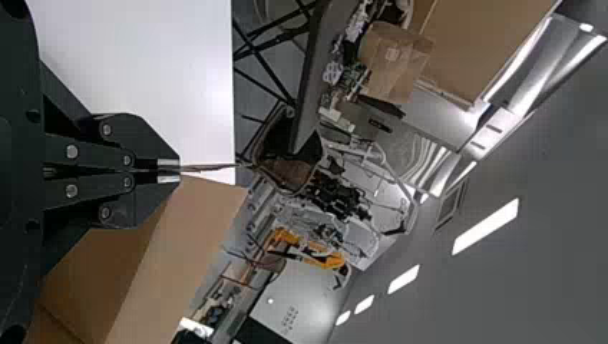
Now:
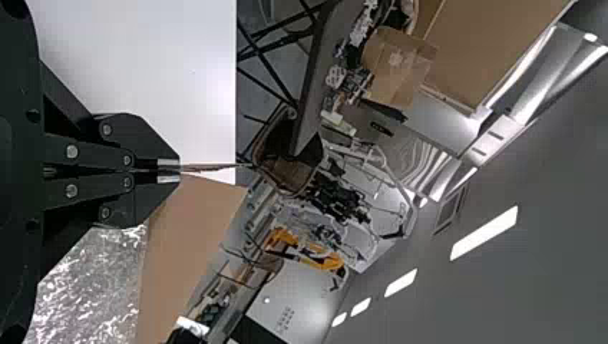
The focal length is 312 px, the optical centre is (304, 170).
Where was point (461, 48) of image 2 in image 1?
[457, 41]
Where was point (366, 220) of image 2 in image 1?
[367, 217]
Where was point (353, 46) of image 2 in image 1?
[349, 42]
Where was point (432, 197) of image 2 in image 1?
[432, 192]
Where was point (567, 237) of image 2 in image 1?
[568, 227]
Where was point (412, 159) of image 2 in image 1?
[411, 155]
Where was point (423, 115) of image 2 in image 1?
[421, 110]
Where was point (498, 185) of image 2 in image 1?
[498, 178]
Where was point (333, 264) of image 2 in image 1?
[335, 262]
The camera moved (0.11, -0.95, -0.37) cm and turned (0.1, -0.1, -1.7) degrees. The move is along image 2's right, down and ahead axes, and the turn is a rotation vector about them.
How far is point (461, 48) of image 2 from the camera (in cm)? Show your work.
In image 1: (457, 41)
Lens distortion: small
Corrected for the turn = (457, 41) rotated by (-0.1, 0.1, 1.7) degrees = (461, 46)
Parallax in y = 46 - 48 = -2 px, too small to triangulate
Depth by eye: about 290.3 cm
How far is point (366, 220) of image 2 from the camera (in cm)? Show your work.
In image 1: (367, 217)
Lens distortion: small
Corrected for the turn = (367, 217) rotated by (-0.1, 0.1, 1.7) degrees = (366, 219)
Parallax in y = 219 - 220 = -1 px, too small to triangulate
Depth by eye: about 317.0 cm
